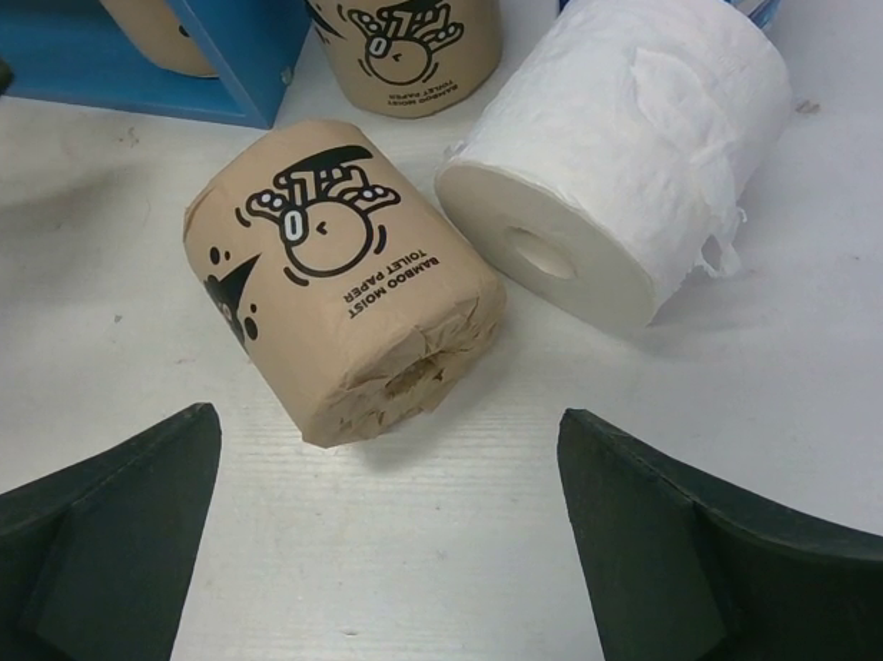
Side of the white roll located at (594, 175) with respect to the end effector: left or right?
right
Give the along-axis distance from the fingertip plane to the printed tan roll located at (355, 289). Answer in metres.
0.082
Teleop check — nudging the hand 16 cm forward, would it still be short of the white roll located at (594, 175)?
No
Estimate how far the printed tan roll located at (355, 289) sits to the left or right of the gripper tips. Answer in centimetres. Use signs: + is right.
-1.3
